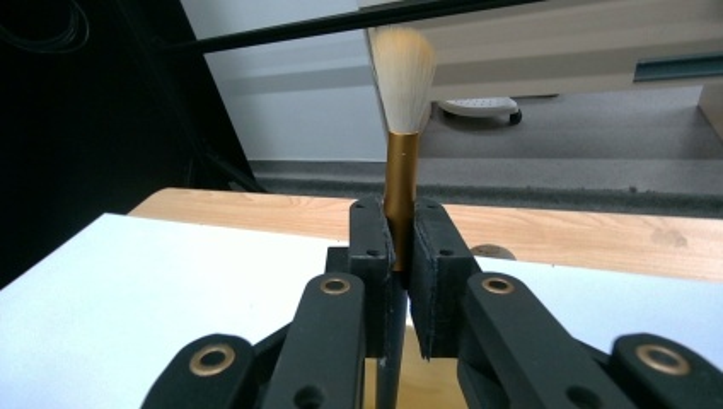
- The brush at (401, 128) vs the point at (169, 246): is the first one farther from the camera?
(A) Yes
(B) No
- B
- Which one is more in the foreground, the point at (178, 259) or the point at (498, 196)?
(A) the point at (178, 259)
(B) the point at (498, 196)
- A
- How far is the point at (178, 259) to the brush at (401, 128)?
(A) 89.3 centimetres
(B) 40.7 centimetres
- B
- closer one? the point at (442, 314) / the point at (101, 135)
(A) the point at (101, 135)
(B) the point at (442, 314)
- B
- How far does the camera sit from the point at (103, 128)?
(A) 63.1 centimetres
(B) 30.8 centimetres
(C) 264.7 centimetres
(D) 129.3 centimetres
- D
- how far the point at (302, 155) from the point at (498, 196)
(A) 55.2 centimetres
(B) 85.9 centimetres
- B
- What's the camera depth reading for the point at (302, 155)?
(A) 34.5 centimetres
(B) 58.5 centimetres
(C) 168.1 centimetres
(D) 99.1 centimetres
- C
